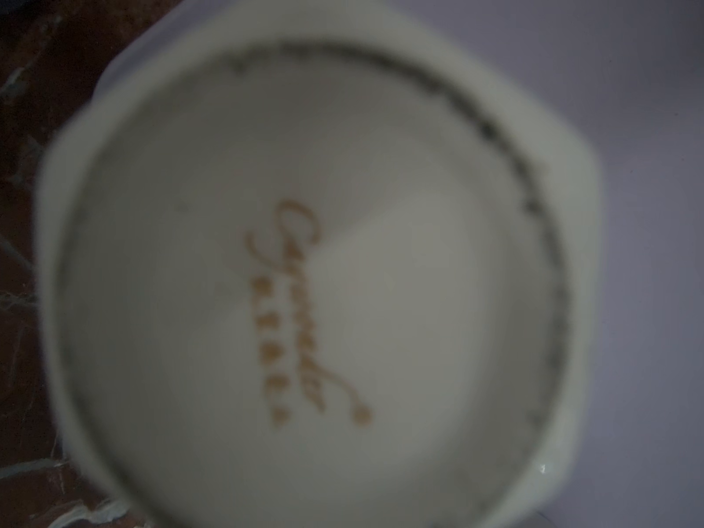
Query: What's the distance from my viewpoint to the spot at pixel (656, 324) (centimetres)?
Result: It's roughly 14.9 centimetres from the lens.
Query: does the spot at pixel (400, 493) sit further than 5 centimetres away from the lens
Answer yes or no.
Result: Yes
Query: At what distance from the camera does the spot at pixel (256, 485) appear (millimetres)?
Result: Roughly 80 millimetres.
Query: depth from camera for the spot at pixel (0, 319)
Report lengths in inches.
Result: The spot at pixel (0, 319) sits about 5.4 inches away.
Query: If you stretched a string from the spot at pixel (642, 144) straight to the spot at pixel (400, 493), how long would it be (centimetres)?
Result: Close to 16.6 centimetres.
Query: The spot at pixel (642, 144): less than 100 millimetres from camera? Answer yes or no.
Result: No
